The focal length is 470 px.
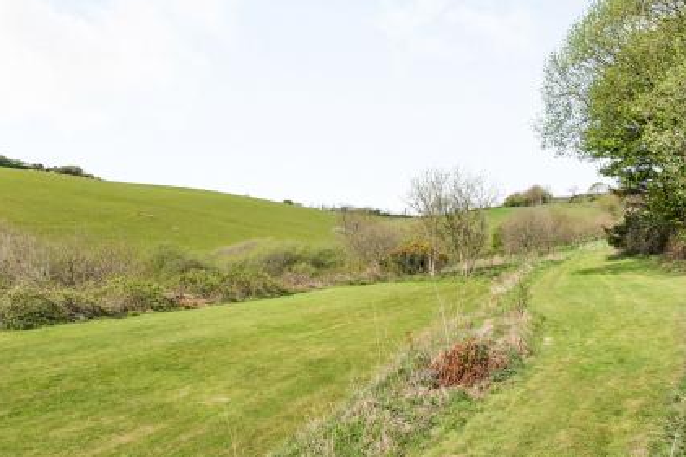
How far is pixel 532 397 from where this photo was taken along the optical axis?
831 centimetres

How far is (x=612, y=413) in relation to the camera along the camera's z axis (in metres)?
7.07

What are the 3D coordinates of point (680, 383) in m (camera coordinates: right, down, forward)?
(5.91, 2.71, 7.41)

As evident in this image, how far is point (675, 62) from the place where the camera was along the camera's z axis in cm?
1845

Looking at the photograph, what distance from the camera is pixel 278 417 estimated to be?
383 inches

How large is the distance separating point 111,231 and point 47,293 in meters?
30.1

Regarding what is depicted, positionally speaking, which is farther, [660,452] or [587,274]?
[587,274]

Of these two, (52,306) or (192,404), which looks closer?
(192,404)

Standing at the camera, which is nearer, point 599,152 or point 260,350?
point 260,350

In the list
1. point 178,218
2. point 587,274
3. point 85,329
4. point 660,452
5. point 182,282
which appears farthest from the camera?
point 178,218

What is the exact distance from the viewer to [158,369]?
13.1m

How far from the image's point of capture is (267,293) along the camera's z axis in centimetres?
3500

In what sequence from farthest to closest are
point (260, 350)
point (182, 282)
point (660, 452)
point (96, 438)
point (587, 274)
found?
point (182, 282), point (587, 274), point (260, 350), point (96, 438), point (660, 452)

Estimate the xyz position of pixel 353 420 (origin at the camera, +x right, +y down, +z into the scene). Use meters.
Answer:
(0.25, 3.31, 8.16)

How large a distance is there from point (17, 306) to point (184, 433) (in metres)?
15.7

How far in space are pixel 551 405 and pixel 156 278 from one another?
3209 centimetres

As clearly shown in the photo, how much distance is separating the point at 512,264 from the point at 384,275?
11.6m

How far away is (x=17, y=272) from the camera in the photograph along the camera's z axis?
28.2 meters

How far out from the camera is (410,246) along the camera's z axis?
43.6m

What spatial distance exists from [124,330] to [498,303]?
46.6 feet

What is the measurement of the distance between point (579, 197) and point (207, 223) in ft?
175

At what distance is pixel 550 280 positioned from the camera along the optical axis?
905 inches

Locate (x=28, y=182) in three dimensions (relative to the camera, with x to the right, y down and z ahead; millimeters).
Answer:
(-38389, -5698, 64855)
